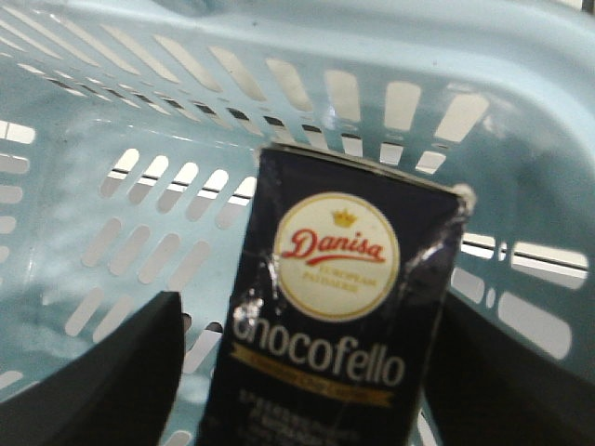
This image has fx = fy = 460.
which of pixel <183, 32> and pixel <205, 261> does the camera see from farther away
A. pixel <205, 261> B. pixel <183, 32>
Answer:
A
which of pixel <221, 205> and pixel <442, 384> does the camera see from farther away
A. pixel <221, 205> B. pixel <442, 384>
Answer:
A
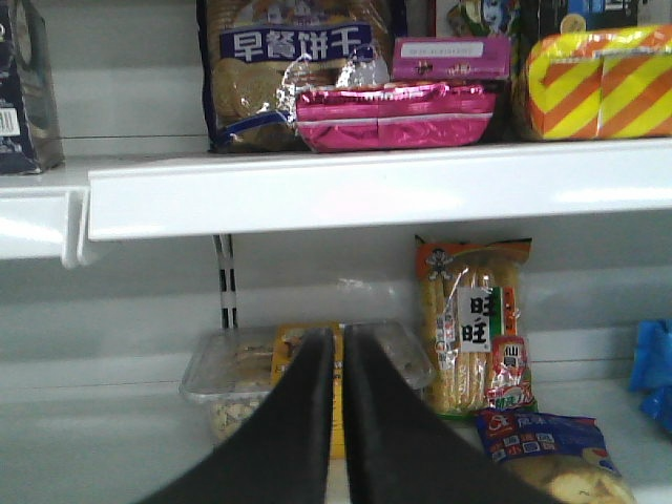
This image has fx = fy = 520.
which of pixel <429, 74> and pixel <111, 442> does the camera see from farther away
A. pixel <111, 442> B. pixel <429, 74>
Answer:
A
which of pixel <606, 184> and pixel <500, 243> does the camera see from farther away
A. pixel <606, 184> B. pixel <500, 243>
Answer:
B
